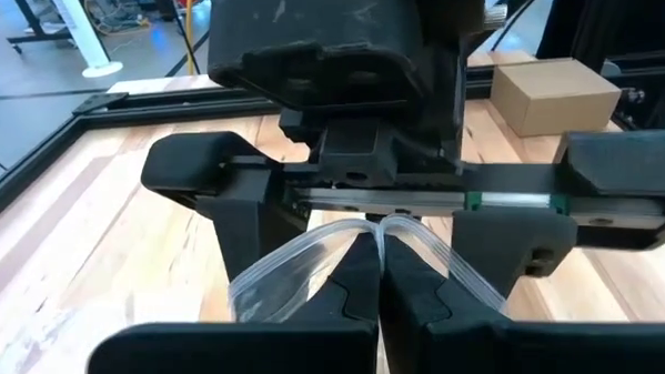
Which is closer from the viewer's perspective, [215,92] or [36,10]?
[215,92]

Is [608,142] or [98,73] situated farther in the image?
[98,73]

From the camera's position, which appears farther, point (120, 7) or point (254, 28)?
point (120, 7)

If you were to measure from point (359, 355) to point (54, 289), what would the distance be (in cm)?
37.9

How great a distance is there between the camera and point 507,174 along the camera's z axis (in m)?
0.111

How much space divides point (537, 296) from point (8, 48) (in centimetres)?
524.3

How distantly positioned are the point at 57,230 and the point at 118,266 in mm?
107

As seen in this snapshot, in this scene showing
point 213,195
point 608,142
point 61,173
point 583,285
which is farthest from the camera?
point 61,173

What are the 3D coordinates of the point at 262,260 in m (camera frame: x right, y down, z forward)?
(-0.024, 0.025, 0.124)

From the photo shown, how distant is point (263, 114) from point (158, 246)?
254 mm

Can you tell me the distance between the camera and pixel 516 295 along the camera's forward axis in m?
0.265

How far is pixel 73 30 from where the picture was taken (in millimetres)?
2835

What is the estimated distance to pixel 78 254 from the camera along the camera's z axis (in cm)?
34.6

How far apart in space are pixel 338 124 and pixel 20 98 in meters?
3.640

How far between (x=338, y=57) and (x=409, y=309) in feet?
0.168

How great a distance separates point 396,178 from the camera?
0.406ft

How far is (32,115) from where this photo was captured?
253.7 centimetres

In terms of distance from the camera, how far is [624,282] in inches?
10.37

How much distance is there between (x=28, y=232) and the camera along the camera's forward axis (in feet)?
1.244

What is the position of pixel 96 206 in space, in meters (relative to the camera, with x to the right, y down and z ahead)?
(-0.260, 0.022, 0.401)

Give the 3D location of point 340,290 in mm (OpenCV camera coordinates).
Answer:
(2, 20, 69)

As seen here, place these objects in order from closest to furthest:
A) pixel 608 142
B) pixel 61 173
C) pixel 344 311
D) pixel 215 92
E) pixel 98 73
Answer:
pixel 344 311 < pixel 608 142 < pixel 61 173 < pixel 215 92 < pixel 98 73

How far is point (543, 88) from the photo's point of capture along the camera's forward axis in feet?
1.342
